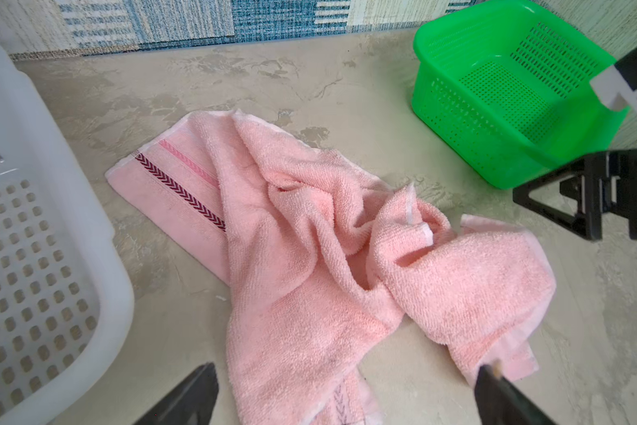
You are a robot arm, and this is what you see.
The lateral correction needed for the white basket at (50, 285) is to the left.
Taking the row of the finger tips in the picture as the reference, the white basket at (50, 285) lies above it.
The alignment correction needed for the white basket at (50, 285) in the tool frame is 23.6 centimeters left and 7.3 centimeters down.
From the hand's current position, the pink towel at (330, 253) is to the left.
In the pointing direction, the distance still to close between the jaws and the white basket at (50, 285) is 10.8 centimeters.
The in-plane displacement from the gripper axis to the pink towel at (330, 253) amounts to 1.1 centimeters left and 5.8 centimeters down.
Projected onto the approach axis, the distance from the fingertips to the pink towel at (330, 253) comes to 12.7 centimeters.
